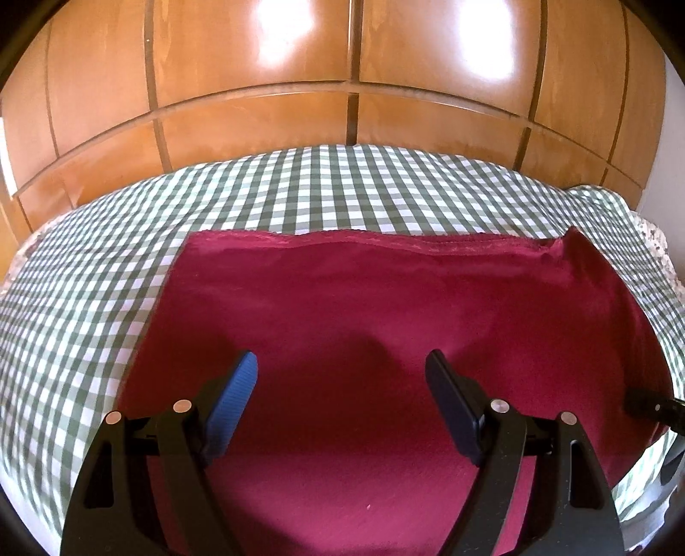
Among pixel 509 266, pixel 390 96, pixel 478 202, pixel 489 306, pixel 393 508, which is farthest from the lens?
pixel 390 96

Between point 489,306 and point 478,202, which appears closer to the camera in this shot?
point 489,306

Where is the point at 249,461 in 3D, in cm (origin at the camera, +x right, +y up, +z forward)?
(-4.5, -8.6, 10.2)

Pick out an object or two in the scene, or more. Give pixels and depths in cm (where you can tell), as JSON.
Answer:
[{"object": "gingham bedspread", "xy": [86, 278]}, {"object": "maroon cloth", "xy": [385, 308], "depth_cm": 16.1}]

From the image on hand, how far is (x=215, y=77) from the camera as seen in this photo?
0.316m

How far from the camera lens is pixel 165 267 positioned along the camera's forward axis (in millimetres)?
224

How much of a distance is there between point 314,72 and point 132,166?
16.86 inches

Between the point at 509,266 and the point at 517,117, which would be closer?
the point at 509,266

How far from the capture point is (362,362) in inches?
5.44

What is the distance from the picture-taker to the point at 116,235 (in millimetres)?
272

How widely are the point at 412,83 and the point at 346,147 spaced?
17.6cm

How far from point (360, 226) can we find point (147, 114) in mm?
492

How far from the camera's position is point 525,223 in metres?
0.299

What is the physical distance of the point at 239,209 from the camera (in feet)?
0.992

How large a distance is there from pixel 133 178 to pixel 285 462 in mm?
628

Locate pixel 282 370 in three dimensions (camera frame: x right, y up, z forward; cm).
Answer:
(-3.1, -4.5, 13.4)

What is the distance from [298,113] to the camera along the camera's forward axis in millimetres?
391

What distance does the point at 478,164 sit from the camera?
0.397 m
